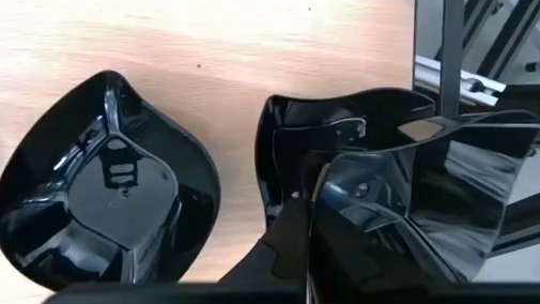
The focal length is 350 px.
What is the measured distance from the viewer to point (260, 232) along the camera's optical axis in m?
0.188

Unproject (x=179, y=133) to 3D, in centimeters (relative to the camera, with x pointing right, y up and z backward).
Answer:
(-3.9, 0.8, -15.1)

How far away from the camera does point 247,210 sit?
18.5 centimetres

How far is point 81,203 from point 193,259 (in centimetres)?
5.4

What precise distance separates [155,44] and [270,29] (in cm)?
5.6

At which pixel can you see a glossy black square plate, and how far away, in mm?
[403,184], 130 mm

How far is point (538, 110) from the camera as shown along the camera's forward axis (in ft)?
0.713

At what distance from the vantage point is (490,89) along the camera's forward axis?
10.40 inches

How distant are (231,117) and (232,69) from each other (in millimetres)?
24

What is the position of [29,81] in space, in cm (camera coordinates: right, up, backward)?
(-10.4, 3.0, -15.1)

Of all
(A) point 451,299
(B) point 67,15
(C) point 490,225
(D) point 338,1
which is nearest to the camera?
(A) point 451,299

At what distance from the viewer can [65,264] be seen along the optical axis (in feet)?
0.482

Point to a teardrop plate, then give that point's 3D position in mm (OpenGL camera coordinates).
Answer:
(103, 179), at (-69, -11, -144)

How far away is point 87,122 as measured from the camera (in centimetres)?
14.0

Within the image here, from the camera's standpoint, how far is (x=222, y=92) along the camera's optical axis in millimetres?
172

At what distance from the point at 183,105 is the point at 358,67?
95mm

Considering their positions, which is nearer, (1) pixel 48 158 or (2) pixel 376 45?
(1) pixel 48 158

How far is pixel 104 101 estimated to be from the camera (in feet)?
0.460

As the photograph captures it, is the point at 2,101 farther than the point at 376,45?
No
